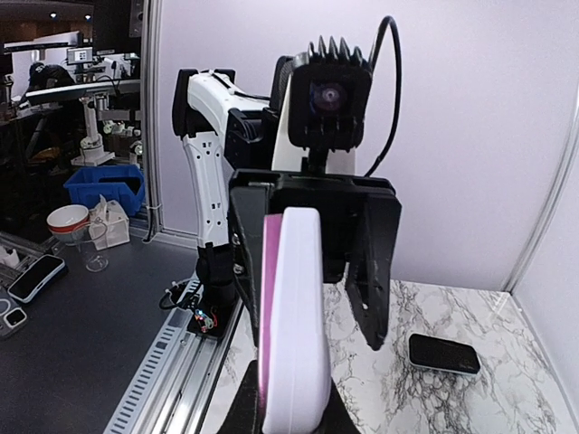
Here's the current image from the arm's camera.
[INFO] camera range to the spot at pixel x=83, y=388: 37 centimetres
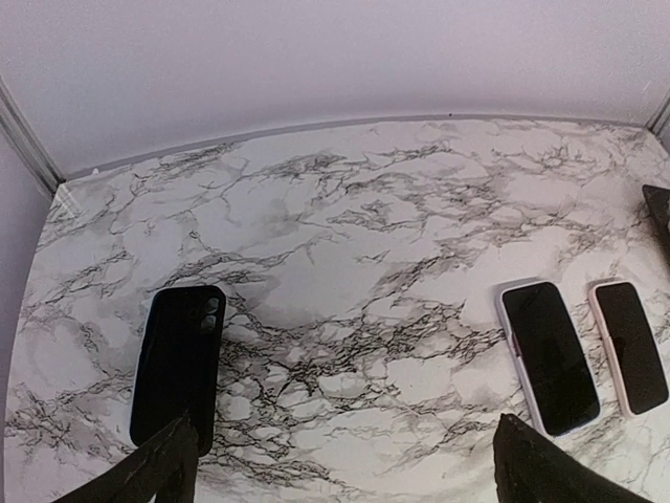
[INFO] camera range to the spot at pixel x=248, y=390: 28 centimetres
